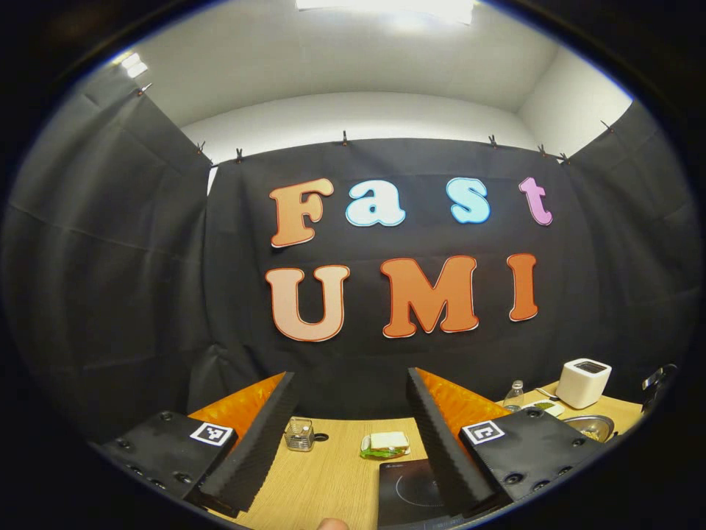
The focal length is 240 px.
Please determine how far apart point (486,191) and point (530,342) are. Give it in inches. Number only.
29.0

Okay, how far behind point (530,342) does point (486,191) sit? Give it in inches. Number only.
6.1

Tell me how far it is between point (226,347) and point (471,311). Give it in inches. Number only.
37.6

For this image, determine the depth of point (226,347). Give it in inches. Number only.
31.4

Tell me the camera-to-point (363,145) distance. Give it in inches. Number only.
39.6

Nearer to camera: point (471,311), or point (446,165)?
point (471,311)

